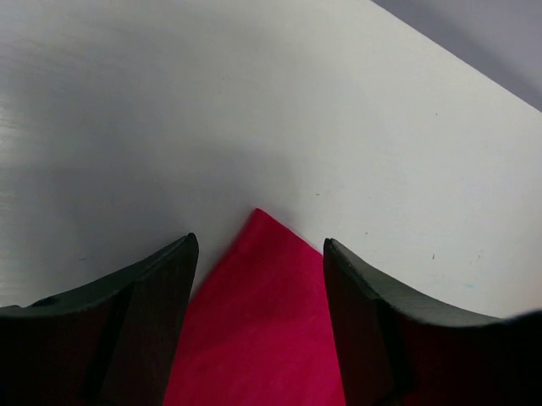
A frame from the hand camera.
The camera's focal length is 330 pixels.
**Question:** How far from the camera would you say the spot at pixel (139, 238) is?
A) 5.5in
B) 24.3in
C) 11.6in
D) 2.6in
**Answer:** A

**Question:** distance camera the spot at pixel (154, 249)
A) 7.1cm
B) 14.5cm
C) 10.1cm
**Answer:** B

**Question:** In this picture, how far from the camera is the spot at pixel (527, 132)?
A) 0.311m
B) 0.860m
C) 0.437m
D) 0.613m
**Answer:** A

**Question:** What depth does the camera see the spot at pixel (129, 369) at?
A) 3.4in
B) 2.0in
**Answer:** A

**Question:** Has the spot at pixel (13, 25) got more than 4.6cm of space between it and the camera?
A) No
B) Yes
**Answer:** B

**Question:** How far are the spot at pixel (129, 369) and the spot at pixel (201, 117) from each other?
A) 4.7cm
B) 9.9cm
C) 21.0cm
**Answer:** B

